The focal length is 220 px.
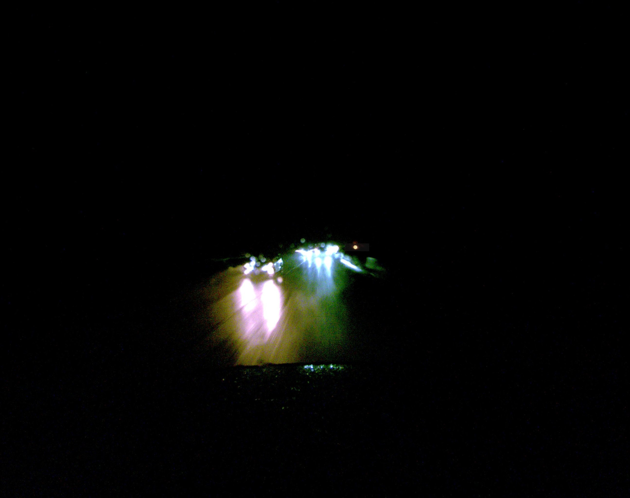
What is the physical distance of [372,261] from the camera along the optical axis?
12745 millimetres

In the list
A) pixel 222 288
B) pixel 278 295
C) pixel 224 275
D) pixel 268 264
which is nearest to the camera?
pixel 278 295

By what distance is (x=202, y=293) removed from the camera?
897 cm

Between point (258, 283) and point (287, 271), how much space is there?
4924 millimetres

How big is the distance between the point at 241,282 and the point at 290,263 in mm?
13142

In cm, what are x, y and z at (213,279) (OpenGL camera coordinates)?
(-636, -173, -1372)

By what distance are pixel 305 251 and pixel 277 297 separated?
4297cm

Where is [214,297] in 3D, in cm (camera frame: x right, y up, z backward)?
(-380, -171, -828)

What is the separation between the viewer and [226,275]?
1537cm

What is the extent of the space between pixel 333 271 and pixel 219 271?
9.86m

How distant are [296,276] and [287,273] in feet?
6.53

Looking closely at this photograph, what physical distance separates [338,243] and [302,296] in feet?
13.1

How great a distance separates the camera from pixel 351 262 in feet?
69.0

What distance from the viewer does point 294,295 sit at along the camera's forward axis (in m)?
8.06

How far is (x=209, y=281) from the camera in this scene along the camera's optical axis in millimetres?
12835

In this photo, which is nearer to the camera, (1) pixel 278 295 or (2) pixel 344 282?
(1) pixel 278 295

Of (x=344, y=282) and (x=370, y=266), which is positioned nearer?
(x=344, y=282)

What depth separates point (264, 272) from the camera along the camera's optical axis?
12348 mm

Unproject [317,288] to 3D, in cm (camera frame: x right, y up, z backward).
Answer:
(3, -154, -927)

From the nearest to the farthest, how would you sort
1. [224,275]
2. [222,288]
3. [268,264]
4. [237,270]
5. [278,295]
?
[278,295] → [222,288] → [268,264] → [224,275] → [237,270]

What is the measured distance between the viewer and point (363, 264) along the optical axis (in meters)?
15.2

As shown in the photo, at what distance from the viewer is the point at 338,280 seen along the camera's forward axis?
11.3 metres

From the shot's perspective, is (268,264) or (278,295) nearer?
(278,295)
